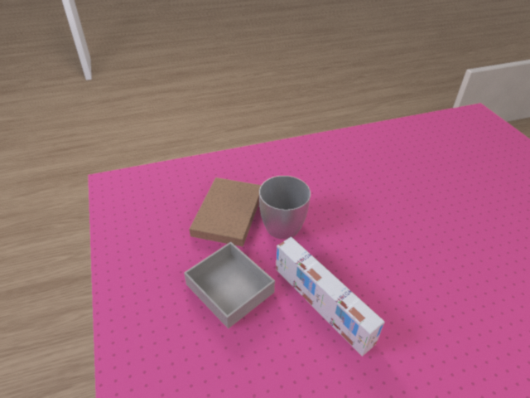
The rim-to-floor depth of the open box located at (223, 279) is 2.6 centimeters.
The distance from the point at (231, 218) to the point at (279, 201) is 8.7 centimeters.
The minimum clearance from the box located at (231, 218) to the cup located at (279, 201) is 1.8 centimeters.
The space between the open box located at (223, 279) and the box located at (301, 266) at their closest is 2.8 centimeters.
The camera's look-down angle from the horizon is 43 deg.
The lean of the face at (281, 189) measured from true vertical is 4 deg.
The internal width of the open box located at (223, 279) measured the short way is 8.2 centimeters.
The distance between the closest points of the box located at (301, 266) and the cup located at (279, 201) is 3.4 centimeters.
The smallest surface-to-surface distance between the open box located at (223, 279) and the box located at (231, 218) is 1.7 centimeters.
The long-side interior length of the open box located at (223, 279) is 9.3 centimeters.
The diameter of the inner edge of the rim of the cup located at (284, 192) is 7.8 centimeters.
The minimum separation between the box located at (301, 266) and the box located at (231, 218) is 6.8 centimeters.
